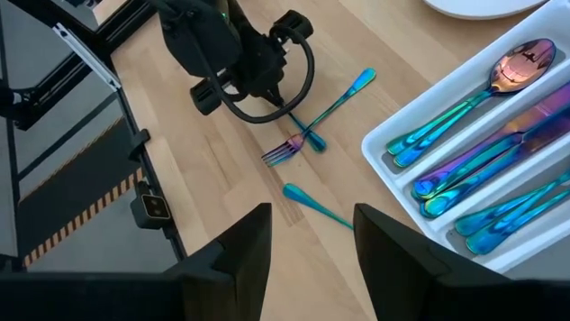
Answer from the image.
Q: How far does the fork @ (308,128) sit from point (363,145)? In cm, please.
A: about 10.7 cm
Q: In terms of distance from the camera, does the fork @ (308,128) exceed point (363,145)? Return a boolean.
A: true
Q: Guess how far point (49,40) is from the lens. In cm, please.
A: about 254.0 cm
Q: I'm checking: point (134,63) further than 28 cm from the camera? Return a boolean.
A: true
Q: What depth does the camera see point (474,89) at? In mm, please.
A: about 349 mm
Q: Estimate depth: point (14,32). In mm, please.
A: about 2827 mm
